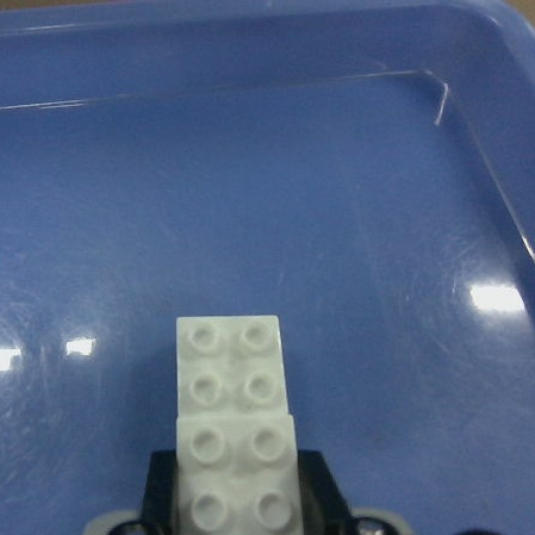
The gripper must shift which way to line up with the blue tray at x=49, y=237, left or right?
Left.
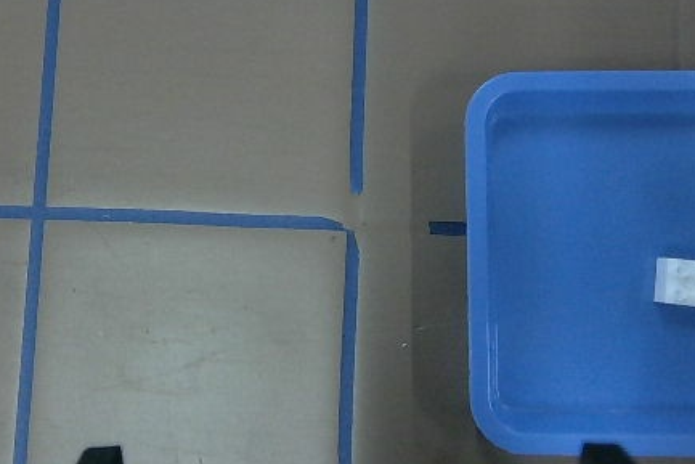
The gripper must shift which way to line up with the tray at x=477, y=278, left or right?
Right.
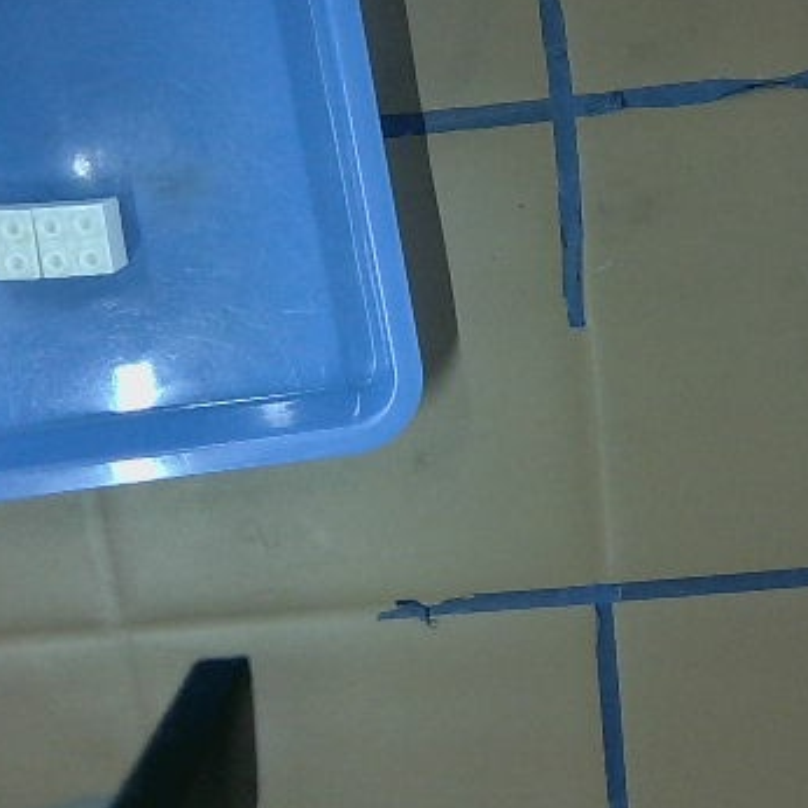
The gripper must shift which way to line up with the tray at x=216, y=31, left or right?
Left.
